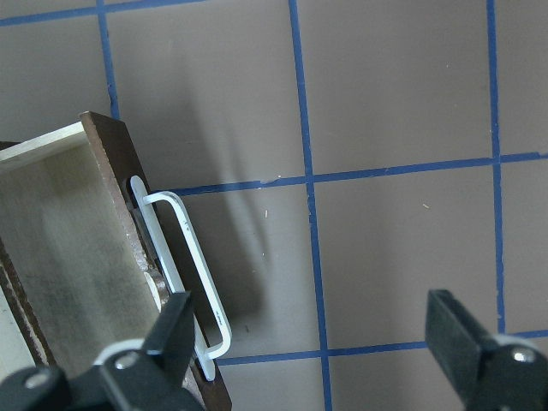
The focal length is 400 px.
**how about the white handle at pixel (206,354), up or down from the gripper axis in the gripper cam?**
Down

**Ignoring left-right and up-down, how far ahead of the fingers along the approach axis is the white handle at pixel (206,354)? A rough figure will do.**
19 centimetres

**How far should you strafe to line up with the white handle at pixel (206,354)? A rough figure will do.**
9 centimetres to the left

